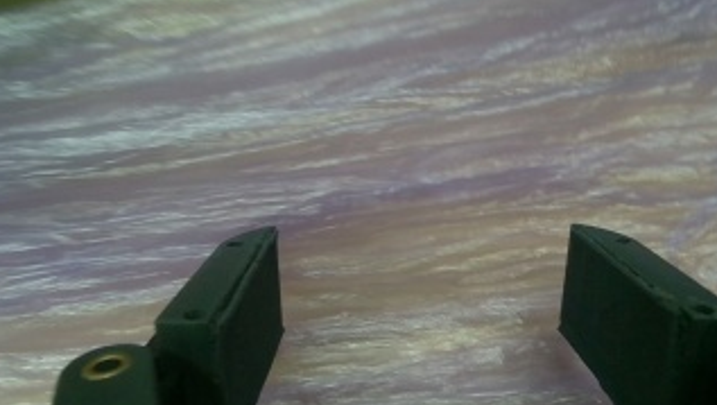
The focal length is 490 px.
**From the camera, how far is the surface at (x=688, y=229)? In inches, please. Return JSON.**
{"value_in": 4.9}

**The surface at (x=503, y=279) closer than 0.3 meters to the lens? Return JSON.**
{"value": true}

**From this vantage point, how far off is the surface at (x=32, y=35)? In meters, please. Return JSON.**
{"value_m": 0.184}

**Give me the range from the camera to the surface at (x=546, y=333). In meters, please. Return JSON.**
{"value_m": 0.093}

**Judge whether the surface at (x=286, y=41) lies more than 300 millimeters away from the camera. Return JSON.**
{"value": false}

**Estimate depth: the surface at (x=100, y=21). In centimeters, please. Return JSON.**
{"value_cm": 18.8}

